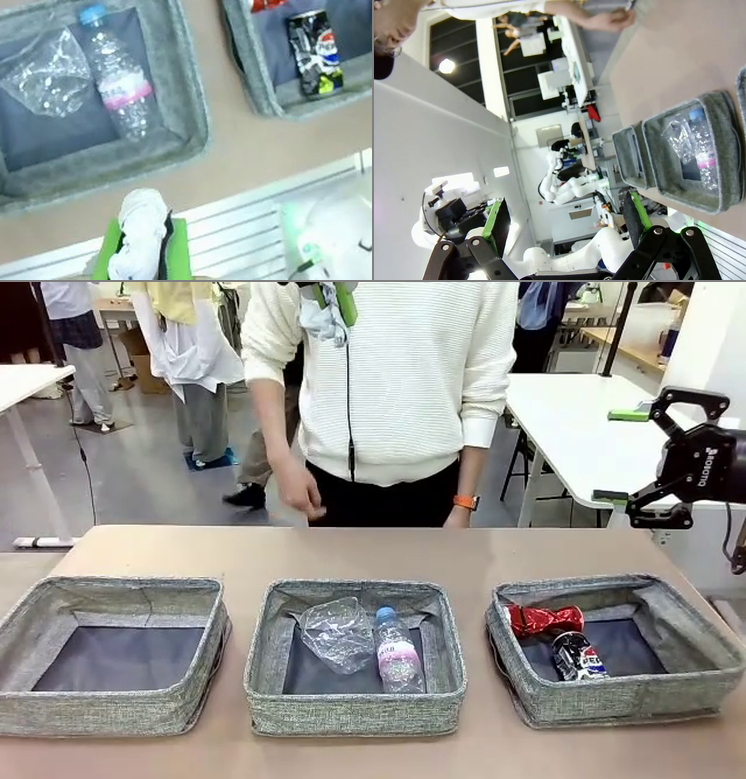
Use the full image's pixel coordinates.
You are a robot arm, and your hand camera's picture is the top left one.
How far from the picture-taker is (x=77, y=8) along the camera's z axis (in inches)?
22.68

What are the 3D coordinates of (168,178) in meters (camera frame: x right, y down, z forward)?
(-0.022, 0.051, 0.663)

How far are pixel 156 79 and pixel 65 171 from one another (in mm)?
164

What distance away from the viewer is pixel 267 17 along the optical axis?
0.66 m

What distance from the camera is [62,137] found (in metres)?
0.61

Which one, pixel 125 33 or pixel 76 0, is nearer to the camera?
pixel 76 0

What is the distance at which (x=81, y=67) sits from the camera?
0.56m

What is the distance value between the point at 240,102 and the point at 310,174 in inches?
11.27

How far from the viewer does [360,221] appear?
2.651 ft

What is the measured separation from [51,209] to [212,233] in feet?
1.06

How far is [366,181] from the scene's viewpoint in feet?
3.03

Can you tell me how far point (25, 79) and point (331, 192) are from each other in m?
0.59

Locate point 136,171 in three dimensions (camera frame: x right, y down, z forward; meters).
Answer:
(-0.057, 0.037, 0.584)

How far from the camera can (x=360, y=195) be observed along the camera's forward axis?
0.91 metres

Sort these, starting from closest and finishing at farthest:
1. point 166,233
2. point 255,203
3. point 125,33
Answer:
point 166,233
point 125,33
point 255,203

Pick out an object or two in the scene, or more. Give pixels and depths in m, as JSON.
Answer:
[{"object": "wad", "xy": [141, 218], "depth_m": 0.148}]

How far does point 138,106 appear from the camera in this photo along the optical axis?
23.13 inches

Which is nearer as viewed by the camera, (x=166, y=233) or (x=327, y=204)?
(x=166, y=233)
